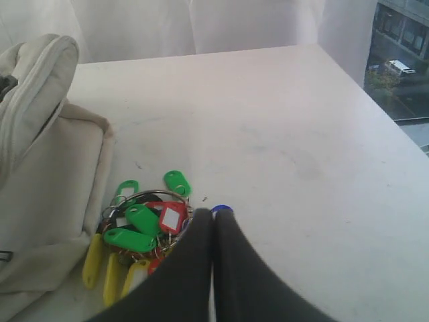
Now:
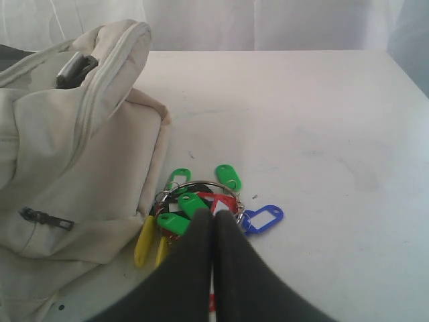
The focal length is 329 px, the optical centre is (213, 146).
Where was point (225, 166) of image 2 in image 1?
[173, 172]
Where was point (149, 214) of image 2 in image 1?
[96, 232]
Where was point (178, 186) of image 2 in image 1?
[125, 199]
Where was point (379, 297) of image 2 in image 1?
[326, 278]
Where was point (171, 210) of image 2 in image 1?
[119, 225]
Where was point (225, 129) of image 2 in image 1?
[171, 135]
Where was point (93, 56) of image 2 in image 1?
[13, 75]
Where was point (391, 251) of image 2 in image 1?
[334, 232]
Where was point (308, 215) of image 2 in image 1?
[256, 209]
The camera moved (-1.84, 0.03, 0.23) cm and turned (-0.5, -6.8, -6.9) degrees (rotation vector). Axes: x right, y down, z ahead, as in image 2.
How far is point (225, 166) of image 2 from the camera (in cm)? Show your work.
Same point in image 1: (173, 172)
Lens distortion: small
Corrected for the turn = (173, 172) rotated by (0.5, 6.8, 6.9) degrees = (210, 166)
Parallax in x = 210 − 225 = -15 px
Pixels from centre = 210 − 213 = -3 px
Depth = (focal length × move right − pixels from centre × move ahead) ÷ parallax = (329 × (-1.84) − (-3) × 0.23) ÷ (-15) = (-605.36 − (-0.69)) ÷ (-15) = -604.67 ÷ (-15) = 40.3 cm
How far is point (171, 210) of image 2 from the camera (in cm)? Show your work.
Same point in image 1: (119, 225)
Lens distortion: small
Corrected for the turn = (119, 225) rotated by (0.5, 6.8, 6.9) degrees = (152, 211)
Parallax in x = 152 − 171 = -19 px
Pixels from centre = 152 − 213 = -61 px
Depth = (focal length × move right − pixels from centre × move ahead) ÷ parallax = (329 × (-1.84) − (-61) × 0.23) ÷ (-19) = (-605.36 − (-14.03)) ÷ (-19) = -591.33 ÷ (-19) = 31.1 cm
